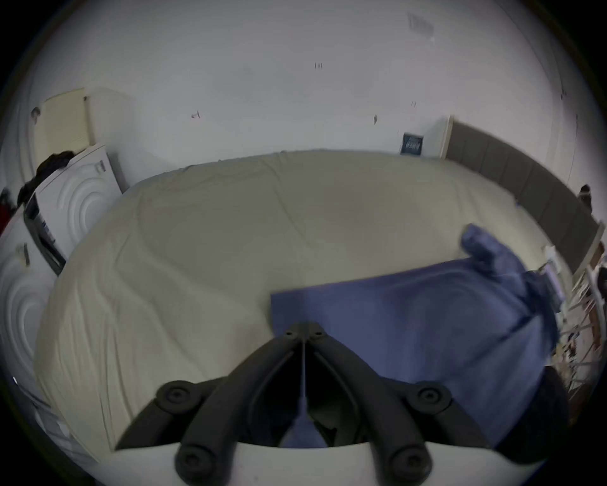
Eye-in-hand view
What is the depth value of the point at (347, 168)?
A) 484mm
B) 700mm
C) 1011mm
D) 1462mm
A) 484mm
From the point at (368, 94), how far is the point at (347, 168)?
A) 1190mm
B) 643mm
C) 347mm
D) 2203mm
B) 643mm
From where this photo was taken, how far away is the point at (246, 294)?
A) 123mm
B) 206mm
B) 206mm
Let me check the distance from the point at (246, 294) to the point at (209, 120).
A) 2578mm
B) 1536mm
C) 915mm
C) 915mm
